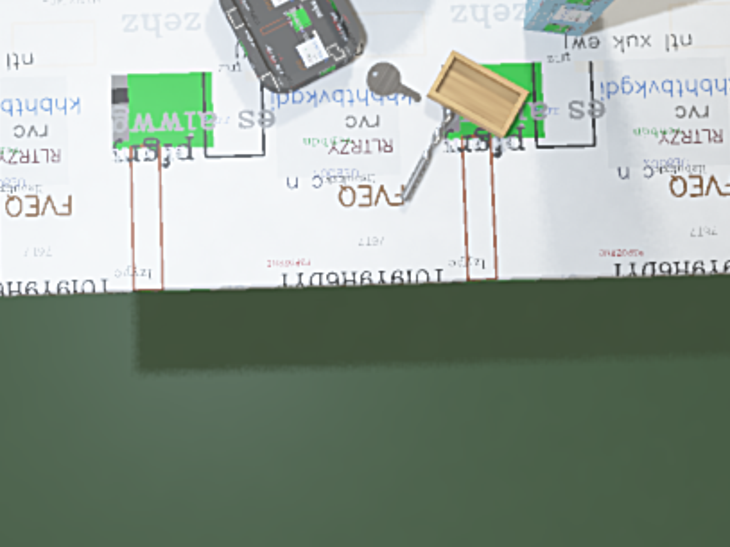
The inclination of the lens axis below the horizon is 84 degrees.
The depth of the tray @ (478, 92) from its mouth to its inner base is 0.8 centimetres.
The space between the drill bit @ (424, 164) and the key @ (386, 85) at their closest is 2.1 centimetres.
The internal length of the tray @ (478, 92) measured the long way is 6.1 centimetres.
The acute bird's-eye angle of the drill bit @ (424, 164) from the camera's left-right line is 62 degrees.
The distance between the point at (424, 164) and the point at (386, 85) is 7.1 centimetres.
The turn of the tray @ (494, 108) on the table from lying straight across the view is 29 degrees.
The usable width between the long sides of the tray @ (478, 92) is 3.2 centimetres.
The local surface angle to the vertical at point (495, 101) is 90 degrees.
